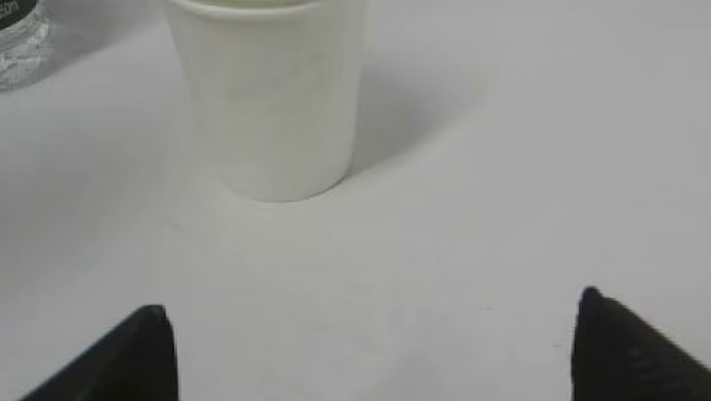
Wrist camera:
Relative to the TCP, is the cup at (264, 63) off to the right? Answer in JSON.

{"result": false}

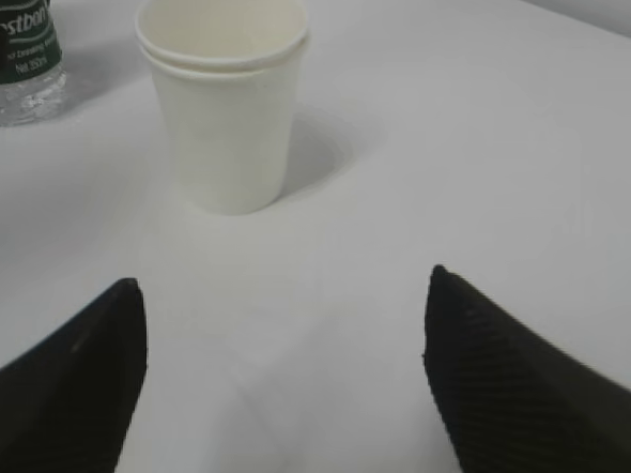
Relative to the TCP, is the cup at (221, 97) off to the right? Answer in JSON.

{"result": false}

